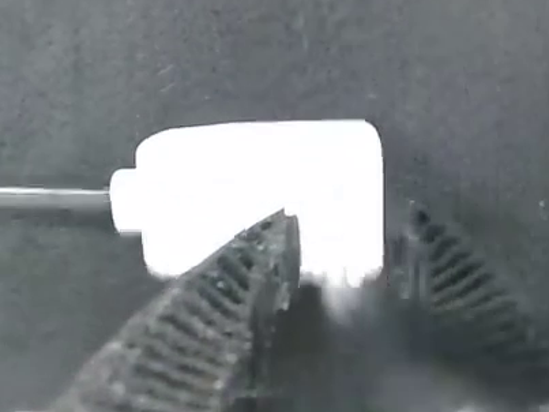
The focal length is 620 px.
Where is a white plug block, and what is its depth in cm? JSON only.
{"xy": [203, 183], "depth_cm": 13.3}
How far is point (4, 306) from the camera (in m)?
0.144
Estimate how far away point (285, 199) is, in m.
0.132
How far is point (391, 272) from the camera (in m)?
0.114
